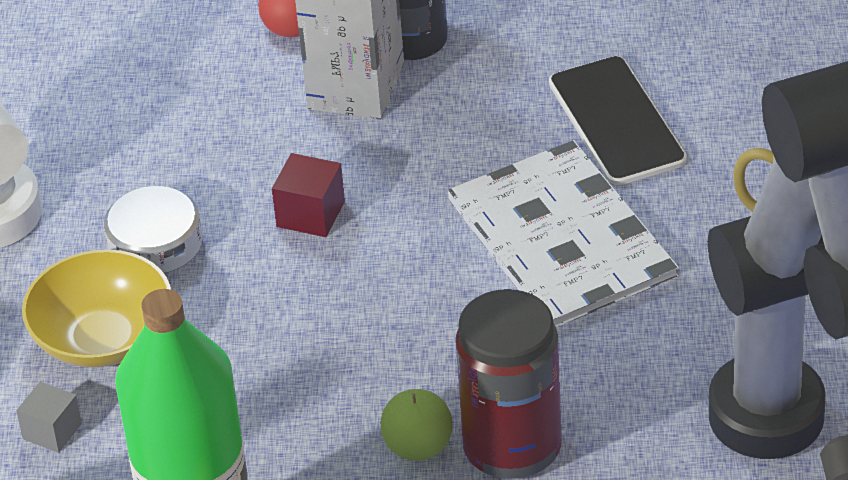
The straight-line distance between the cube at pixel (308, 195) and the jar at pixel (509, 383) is 0.4 meters.
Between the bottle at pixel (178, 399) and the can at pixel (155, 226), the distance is 0.5 meters.
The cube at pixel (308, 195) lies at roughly 2.7 meters from the camera.
